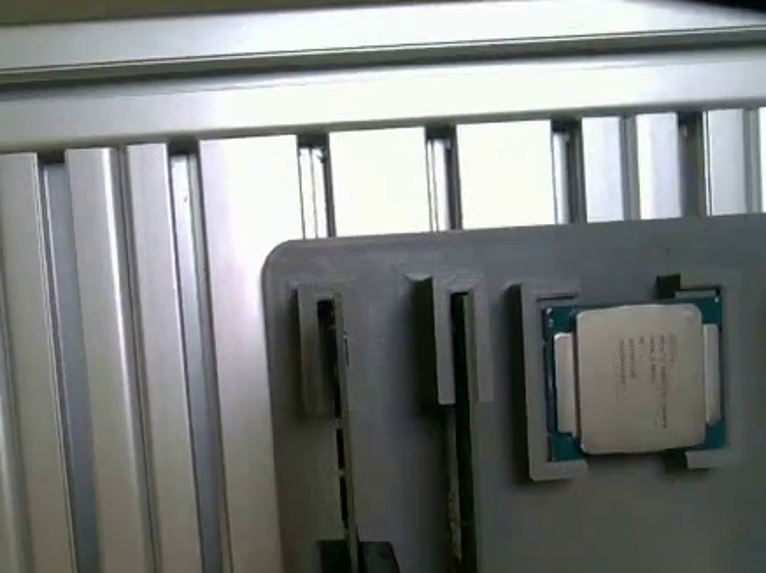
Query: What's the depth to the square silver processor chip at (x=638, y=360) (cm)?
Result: 19.6 cm
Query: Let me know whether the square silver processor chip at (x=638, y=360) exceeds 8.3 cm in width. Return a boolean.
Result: False
